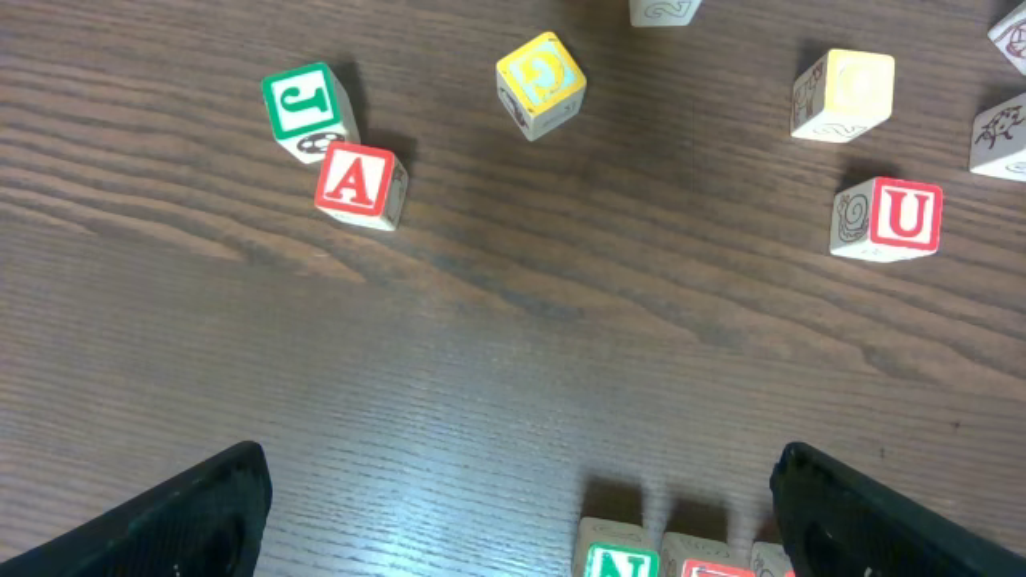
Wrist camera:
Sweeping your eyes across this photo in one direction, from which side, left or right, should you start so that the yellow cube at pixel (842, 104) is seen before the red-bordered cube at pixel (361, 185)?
right
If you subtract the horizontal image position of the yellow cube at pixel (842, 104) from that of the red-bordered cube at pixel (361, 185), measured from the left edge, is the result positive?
no
